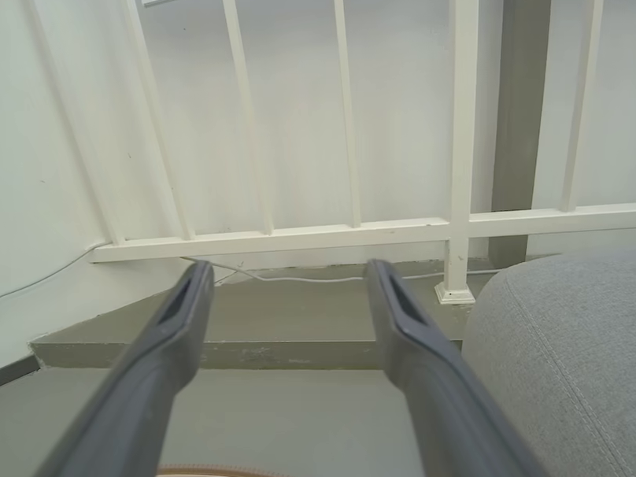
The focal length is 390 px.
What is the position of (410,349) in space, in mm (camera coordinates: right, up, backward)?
(19, -23, -82)

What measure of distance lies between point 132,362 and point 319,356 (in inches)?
30.01

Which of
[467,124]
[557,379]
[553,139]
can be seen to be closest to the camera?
[557,379]

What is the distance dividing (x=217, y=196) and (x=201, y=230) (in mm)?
115

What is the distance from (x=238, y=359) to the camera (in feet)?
2.703

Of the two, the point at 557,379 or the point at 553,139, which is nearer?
the point at 557,379

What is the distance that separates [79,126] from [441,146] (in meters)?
0.854

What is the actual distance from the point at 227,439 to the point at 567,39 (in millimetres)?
1043

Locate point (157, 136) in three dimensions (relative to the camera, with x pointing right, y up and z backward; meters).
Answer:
(-0.334, 0.214, -0.777)

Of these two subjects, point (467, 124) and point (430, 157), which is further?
point (430, 157)

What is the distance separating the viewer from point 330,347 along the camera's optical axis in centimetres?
79.0

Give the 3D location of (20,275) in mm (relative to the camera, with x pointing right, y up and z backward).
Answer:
(-693, -86, -821)

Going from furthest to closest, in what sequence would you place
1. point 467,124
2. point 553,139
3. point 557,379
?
point 553,139, point 467,124, point 557,379

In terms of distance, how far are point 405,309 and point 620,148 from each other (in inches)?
41.49

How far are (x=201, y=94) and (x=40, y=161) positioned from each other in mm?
417

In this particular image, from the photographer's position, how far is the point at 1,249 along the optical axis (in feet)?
2.578

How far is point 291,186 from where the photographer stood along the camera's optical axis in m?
1.061

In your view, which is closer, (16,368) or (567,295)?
(567,295)

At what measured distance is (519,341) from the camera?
0.407 meters

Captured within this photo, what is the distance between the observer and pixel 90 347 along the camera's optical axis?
85.8cm

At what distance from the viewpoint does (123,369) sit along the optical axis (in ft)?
0.232

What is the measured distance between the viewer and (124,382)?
0.067m

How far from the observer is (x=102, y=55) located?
2.672ft
